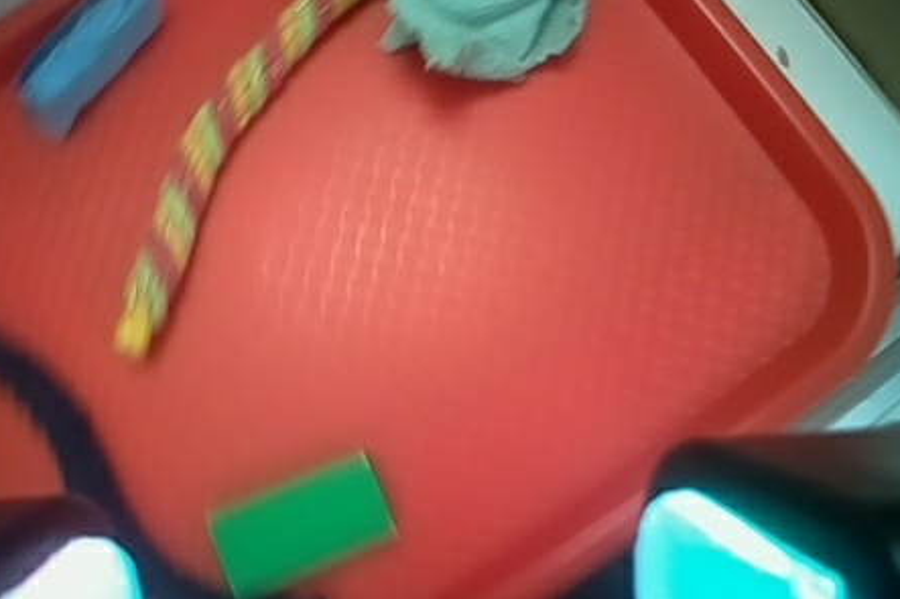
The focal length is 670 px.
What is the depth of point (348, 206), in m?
0.266
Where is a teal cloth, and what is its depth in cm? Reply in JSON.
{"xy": [494, 7], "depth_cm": 25.1}
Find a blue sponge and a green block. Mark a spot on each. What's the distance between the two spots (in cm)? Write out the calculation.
Blue sponge: at (100, 35), depth ≈ 26.1 cm
Green block: at (322, 518), depth ≈ 23.6 cm
Gap in the image plane ≈ 20.3 cm
Depth gap = 26.1 − 23.6 = 2.5 cm
Distance = √(gap in the image plane² + depth gap²) = √(20.3² + 2.5²) = 20.5 cm
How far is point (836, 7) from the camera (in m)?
0.283
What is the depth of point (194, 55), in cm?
27.9
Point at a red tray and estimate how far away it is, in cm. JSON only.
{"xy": [498, 289], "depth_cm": 25.9}
